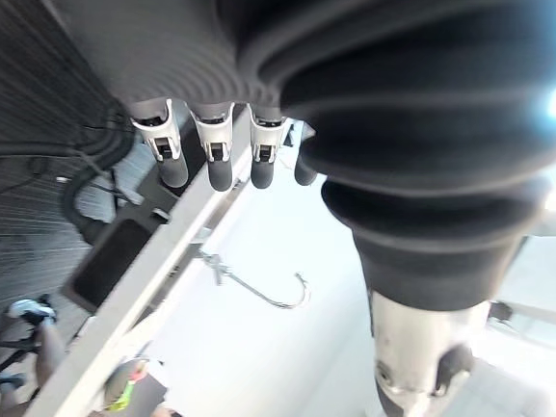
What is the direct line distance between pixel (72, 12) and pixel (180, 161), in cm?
10.9 centimetres

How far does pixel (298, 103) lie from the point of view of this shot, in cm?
7.0 centimetres

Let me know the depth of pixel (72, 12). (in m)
0.068 metres

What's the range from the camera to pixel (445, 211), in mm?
65 millimetres

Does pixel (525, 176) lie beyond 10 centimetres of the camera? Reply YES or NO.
NO

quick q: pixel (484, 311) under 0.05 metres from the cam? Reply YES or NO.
NO

